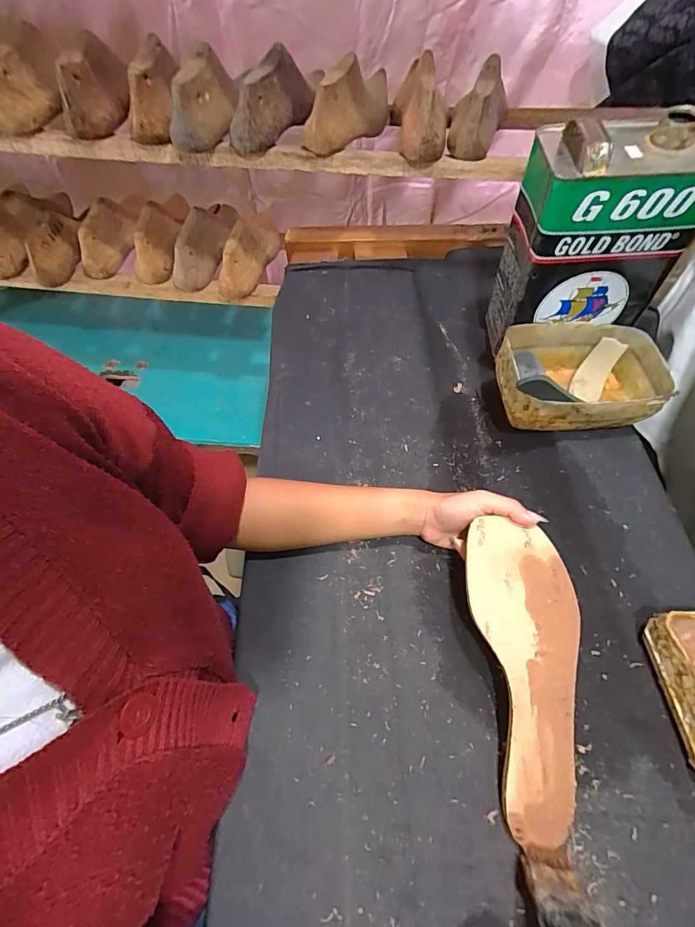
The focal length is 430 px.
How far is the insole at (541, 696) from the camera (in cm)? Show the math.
Edge pixels: (501, 518), (557, 851)
True span ≈ 27.4 cm
Apparent span = √((557 − 501)² + (851 − 518)²) = 338 px
Distance from the camera = focal length × true span ÷ apparent span = 430 × 27.4 ÷ 338 = 34.9 cm
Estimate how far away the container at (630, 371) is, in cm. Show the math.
Edge pixels: (495, 376), (673, 377)
True span ≈ 21.5 cm
Apparent span = √((673 − 495)² + (377 − 376)²) = 178 px
Distance from the camera = focal length × true span ÷ apparent span = 430 × 21.5 ÷ 178 = 51.9 cm
